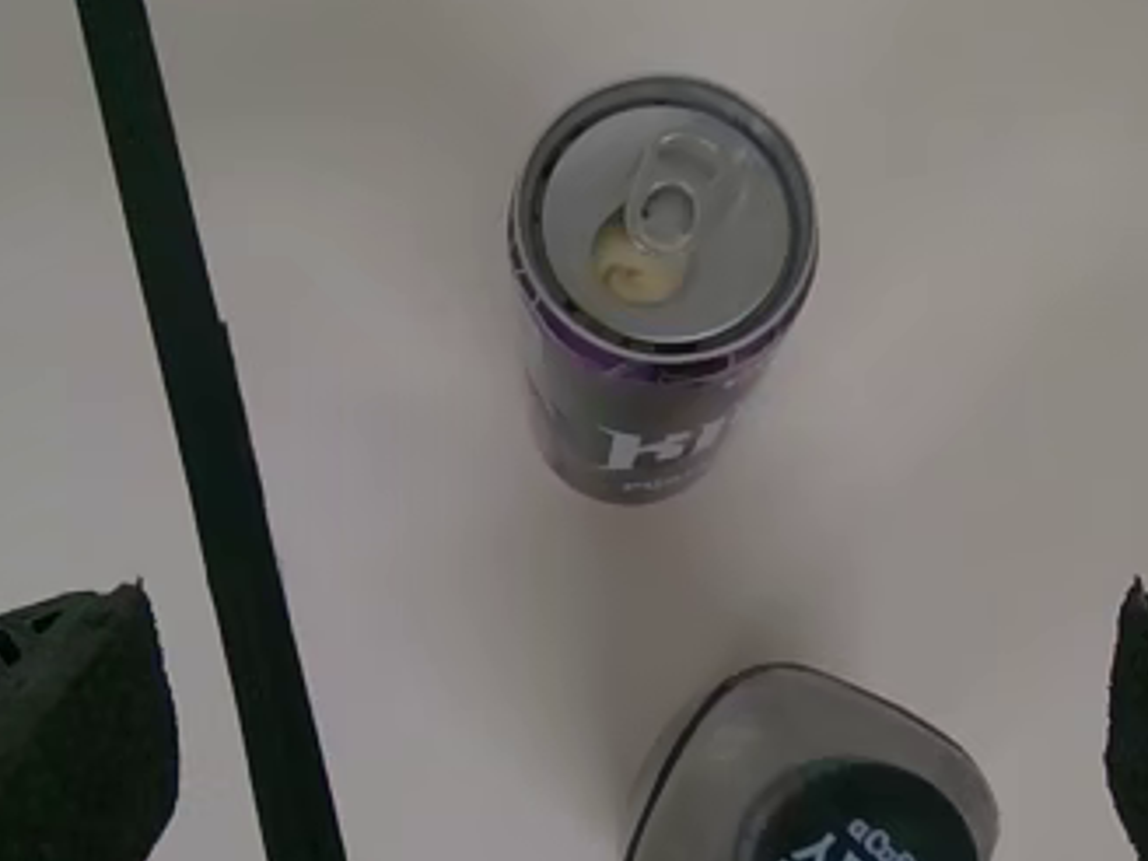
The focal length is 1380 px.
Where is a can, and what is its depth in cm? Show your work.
Location: (663, 204)
Edges: (519, 290), (806, 290)
Apparent span = 806 − 519 = 287 px
True span ≈ 5.1 cm
Depth = focal length × true span / apparent span = 1380 × 5.1 / 287 = 24.5 cm
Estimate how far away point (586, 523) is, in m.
0.388
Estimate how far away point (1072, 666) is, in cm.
40.0
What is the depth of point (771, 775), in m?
0.241
